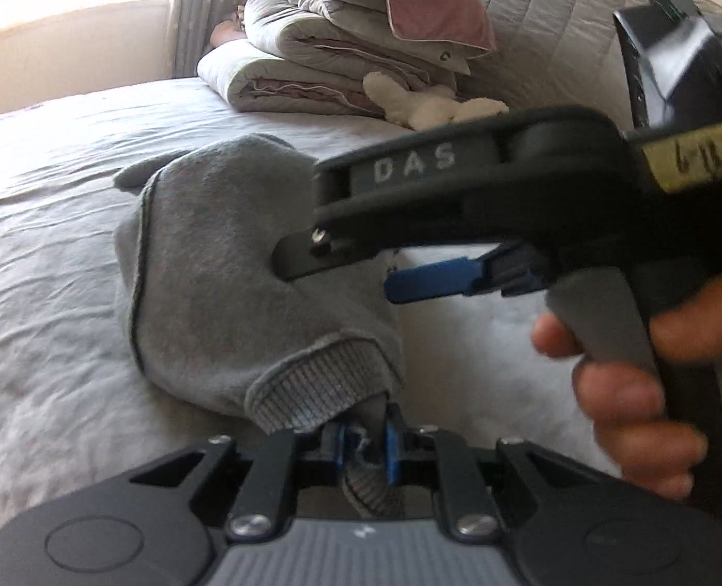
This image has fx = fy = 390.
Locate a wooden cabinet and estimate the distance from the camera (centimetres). Wooden cabinet not found
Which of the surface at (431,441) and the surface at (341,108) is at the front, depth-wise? The surface at (431,441)
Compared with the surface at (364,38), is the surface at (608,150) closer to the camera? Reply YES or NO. YES
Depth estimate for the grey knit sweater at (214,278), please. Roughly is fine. 14 cm
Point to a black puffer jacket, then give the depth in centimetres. Not in the image
